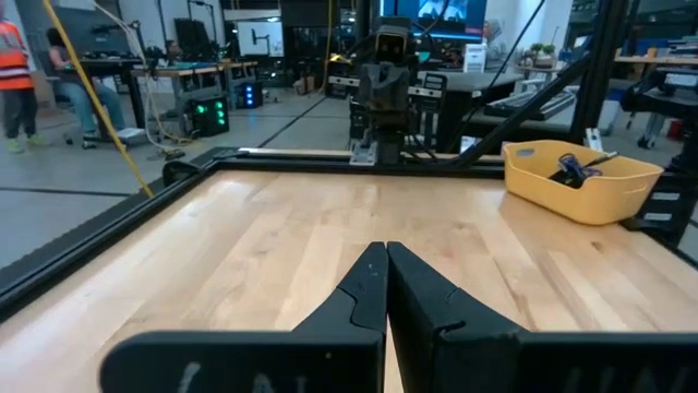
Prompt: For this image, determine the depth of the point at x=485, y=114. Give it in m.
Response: around 0.98 m

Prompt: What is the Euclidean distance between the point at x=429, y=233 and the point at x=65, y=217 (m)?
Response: around 2.85 m

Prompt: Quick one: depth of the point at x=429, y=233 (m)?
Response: around 0.50 m

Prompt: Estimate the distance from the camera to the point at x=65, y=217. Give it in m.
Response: around 2.43 m

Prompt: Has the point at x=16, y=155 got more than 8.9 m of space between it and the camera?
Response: no

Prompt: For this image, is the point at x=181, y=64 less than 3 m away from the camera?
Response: no

